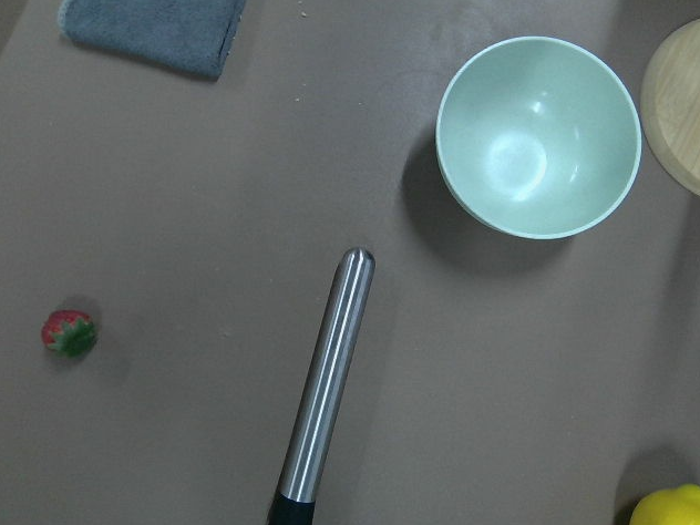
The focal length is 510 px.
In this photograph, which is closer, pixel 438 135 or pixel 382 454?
pixel 438 135

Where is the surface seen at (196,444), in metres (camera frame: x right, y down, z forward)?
(-0.107, 0.127, 0.357)

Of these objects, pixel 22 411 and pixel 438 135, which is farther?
pixel 22 411

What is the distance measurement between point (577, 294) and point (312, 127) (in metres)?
0.23

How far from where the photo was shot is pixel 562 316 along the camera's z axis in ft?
1.23

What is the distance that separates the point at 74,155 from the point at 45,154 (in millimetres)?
21

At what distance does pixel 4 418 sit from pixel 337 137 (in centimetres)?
30.6

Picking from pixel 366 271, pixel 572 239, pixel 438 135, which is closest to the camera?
pixel 438 135

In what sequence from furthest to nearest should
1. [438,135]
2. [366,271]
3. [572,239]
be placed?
[572,239], [366,271], [438,135]

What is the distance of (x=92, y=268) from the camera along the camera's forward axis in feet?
1.20

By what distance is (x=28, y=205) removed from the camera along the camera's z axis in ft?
1.21

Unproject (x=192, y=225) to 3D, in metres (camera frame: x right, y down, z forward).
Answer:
(-0.114, -0.027, 0.371)

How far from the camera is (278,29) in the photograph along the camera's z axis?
0.39m

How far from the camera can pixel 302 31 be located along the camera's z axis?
38.8cm

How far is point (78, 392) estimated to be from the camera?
358 millimetres

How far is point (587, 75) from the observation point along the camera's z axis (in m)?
0.34

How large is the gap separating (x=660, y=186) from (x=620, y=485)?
0.22 meters

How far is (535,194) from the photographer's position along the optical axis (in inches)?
14.54

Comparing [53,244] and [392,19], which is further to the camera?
[392,19]

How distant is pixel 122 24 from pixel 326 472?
13.88 inches

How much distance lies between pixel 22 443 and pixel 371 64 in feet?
1.21

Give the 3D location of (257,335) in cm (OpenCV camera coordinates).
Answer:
(-6.6, 5.2, 36.5)

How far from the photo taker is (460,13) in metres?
0.39
